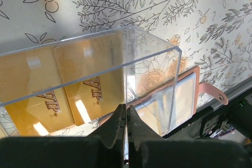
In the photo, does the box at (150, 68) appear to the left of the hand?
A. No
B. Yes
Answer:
A
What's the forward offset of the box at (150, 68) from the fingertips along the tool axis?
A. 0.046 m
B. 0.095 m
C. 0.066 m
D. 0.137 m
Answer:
C
